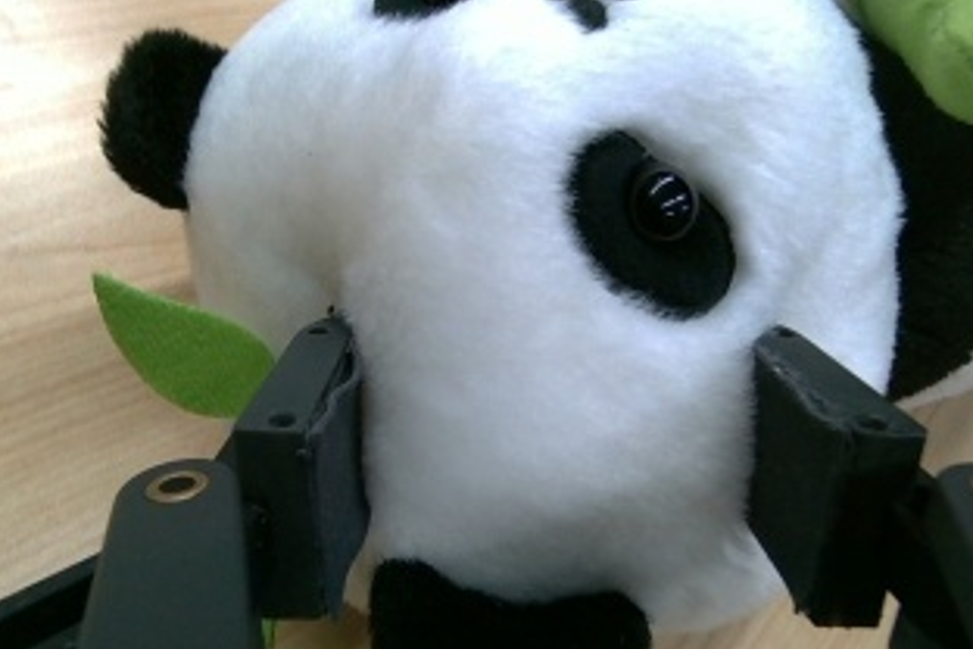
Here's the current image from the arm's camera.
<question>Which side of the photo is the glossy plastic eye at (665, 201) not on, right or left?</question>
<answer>left</answer>
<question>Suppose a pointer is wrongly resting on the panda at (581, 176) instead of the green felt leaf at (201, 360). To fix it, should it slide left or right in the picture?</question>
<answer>left</answer>
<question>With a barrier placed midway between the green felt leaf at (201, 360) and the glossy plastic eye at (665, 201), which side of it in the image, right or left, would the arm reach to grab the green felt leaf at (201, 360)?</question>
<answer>left</answer>
